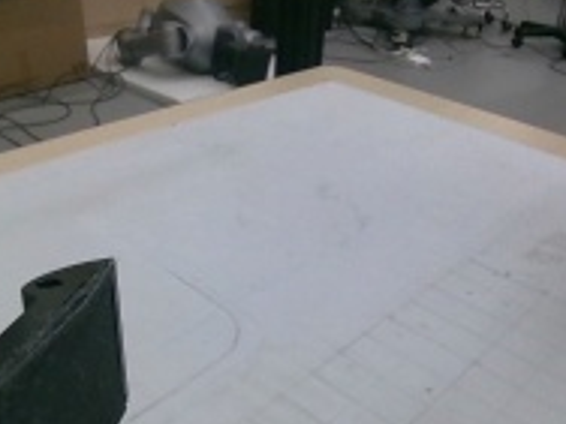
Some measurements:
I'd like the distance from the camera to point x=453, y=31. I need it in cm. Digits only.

375

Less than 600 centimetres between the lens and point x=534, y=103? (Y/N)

Y.

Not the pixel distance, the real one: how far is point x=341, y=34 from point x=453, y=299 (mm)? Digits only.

3424

